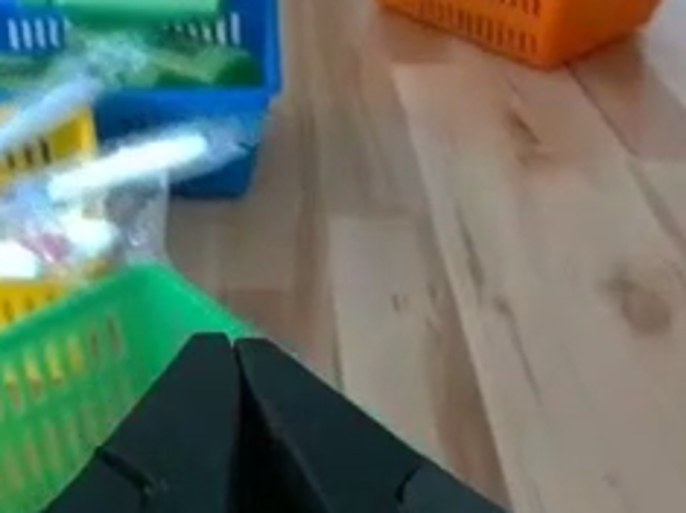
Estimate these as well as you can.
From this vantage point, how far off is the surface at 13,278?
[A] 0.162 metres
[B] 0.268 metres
B
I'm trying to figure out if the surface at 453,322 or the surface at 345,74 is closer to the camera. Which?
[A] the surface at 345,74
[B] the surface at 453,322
B
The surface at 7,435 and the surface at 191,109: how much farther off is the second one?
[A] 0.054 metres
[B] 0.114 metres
B
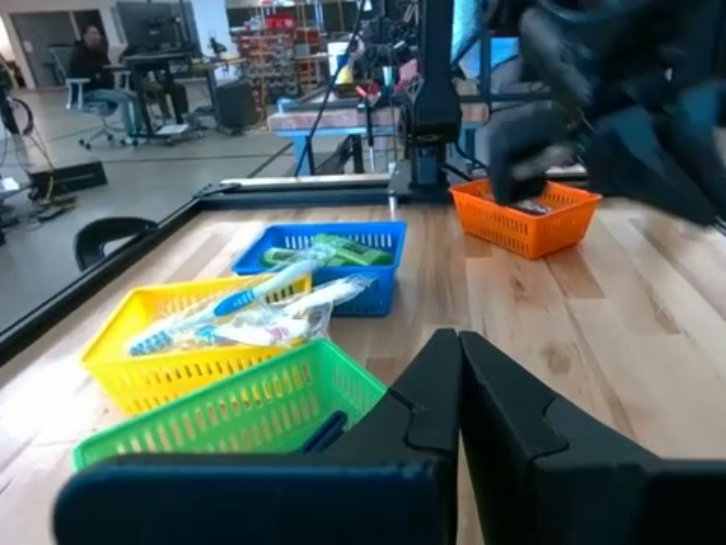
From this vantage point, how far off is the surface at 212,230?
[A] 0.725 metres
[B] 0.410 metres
A
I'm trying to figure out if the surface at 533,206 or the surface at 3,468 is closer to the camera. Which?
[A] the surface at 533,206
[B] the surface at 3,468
B
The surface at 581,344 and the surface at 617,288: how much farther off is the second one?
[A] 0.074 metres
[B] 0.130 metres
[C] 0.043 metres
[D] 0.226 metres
A
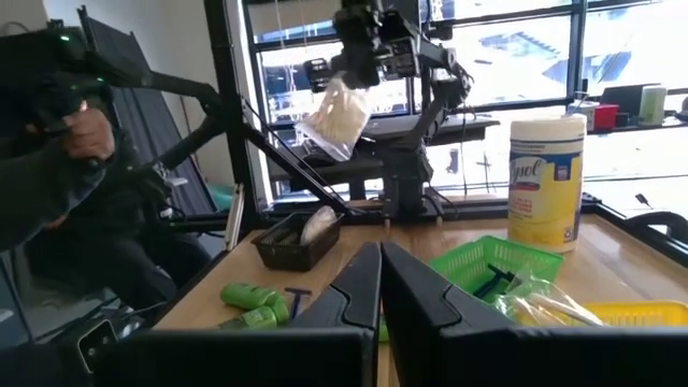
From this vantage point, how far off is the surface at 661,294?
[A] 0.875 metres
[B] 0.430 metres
B
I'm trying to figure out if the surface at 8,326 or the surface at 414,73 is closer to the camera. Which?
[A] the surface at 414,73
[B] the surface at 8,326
A
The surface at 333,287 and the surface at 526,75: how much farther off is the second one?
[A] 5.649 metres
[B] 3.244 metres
B
